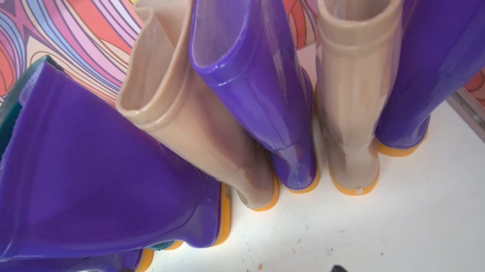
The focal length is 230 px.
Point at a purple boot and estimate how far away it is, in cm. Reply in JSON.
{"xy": [90, 191], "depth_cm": 19.0}
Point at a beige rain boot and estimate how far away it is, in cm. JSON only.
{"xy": [363, 55], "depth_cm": 11.1}
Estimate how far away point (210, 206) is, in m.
0.324
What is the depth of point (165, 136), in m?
0.150
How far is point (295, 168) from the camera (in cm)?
27.9
